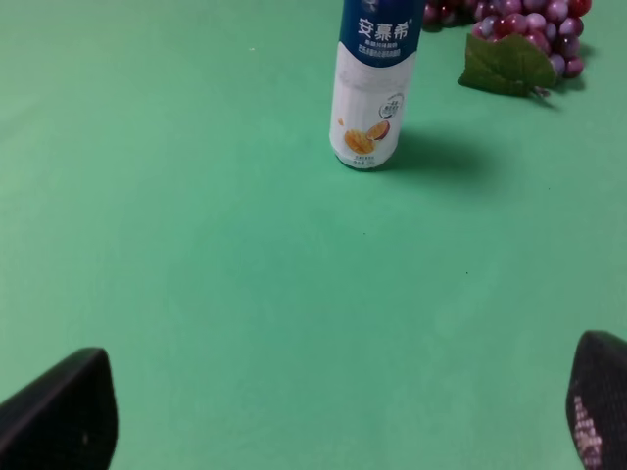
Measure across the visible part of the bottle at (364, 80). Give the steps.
True size ~ 4.3 cm
Edge pixels: (335, 77), (407, 86)
Apparent size = sqrt((407 - 335)**2 + (86 - 77)**2) = 73 px
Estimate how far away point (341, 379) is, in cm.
32.9
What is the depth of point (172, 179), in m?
0.402
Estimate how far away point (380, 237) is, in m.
0.380
